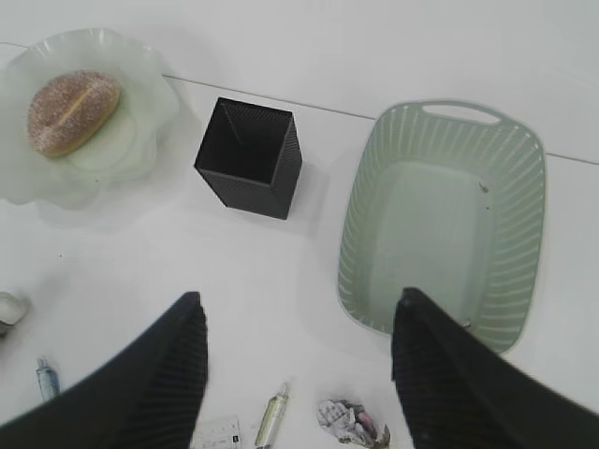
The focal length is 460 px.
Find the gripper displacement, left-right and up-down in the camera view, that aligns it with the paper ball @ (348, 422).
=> Right 5.0 cm, down 27.8 cm.
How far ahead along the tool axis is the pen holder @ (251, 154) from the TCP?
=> About 39.3 cm.
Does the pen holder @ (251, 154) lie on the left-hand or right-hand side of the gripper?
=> Left.
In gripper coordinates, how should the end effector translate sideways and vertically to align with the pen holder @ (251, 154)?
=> Left 4.4 cm, down 8.6 cm.
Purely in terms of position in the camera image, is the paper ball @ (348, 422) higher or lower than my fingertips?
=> Lower.
